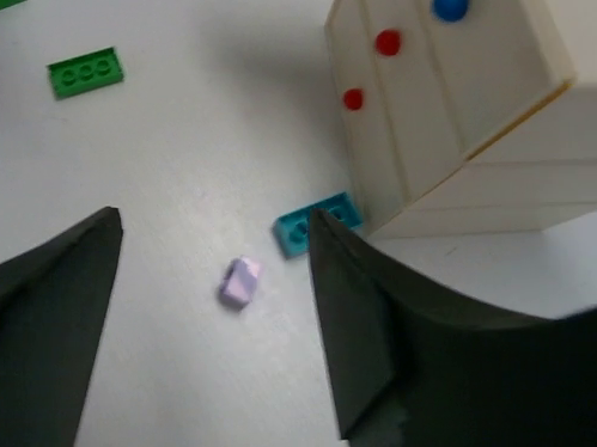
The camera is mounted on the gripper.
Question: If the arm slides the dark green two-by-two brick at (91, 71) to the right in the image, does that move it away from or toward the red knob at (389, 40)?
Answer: toward

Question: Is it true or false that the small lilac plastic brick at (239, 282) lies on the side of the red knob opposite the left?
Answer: false

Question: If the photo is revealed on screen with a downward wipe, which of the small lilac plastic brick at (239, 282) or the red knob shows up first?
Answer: the red knob

